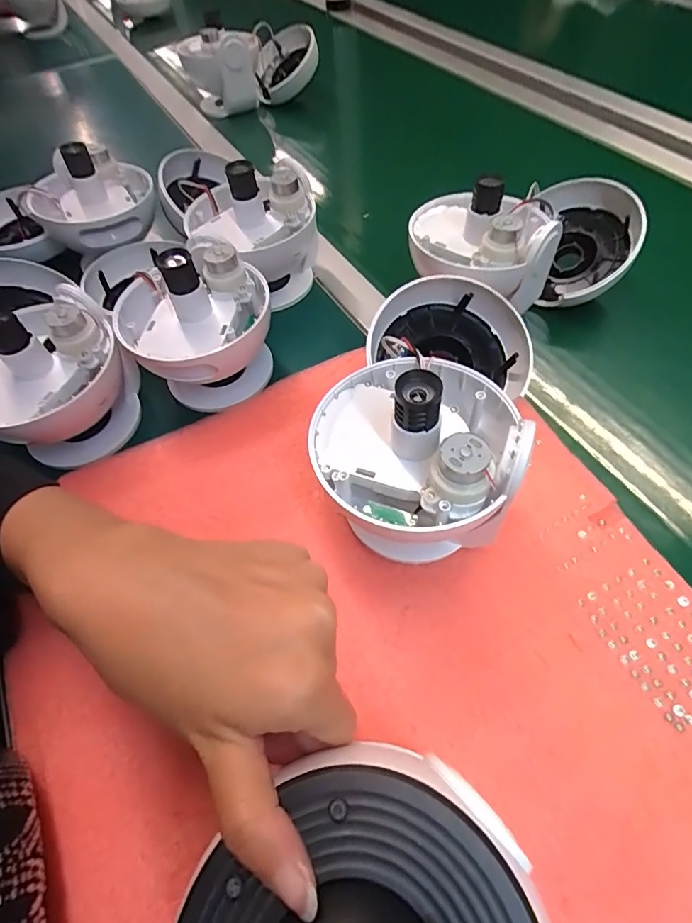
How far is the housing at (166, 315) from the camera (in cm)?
37.1
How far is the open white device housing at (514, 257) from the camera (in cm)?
41.0
